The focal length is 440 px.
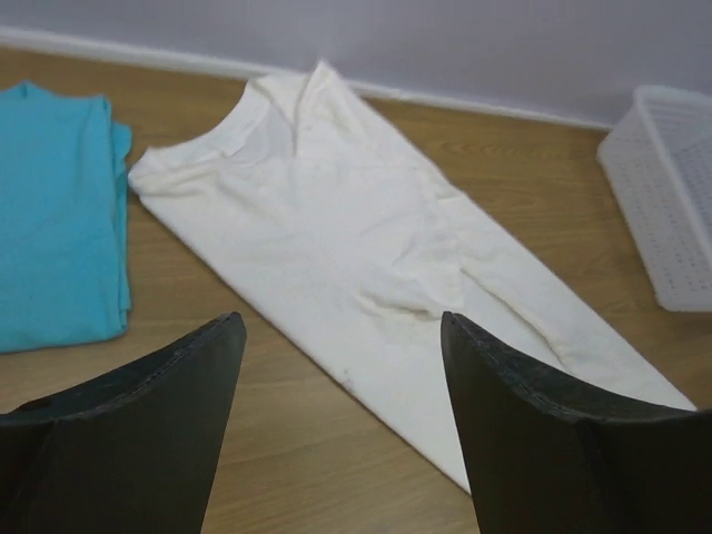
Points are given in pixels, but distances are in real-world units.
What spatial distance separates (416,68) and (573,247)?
0.32m

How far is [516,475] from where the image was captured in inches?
3.34

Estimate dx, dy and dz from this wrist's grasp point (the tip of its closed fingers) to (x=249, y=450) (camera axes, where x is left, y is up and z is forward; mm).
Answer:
(81, -125, 196)

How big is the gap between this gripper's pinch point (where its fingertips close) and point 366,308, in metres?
0.28

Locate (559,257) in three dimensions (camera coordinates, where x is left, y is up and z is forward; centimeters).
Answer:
(-26.6, 2.1, 57.8)

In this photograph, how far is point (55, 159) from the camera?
344mm

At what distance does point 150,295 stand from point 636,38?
658mm

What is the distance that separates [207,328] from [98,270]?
25.7 cm

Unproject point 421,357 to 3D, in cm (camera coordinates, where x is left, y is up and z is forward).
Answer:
(-6.0, -8.2, 42.4)

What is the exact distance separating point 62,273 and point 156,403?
293 mm

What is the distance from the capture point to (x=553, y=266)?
566mm

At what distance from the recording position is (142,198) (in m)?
0.38

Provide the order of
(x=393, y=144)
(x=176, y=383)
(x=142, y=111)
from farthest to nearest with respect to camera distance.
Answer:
(x=393, y=144) > (x=142, y=111) > (x=176, y=383)

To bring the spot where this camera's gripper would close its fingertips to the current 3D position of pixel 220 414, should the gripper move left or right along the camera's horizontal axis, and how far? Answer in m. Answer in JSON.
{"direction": "left", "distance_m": 0.035}

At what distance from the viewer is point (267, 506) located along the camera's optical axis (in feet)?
1.10

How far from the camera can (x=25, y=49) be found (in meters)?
0.39

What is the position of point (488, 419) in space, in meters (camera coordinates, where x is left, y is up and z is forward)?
(-0.031, -0.035, 0.102)

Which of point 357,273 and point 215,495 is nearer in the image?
point 215,495

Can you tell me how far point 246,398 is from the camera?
0.36m

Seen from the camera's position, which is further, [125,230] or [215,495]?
[125,230]

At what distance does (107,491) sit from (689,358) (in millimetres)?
751

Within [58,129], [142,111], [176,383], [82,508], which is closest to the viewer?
[82,508]

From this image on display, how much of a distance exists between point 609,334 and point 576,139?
1.078 ft

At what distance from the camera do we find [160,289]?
14.23 inches

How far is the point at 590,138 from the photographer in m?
0.71

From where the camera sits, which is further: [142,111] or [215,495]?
[142,111]

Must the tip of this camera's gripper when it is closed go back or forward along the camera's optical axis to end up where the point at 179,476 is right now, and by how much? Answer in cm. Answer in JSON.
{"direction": "back", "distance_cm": 4.9}
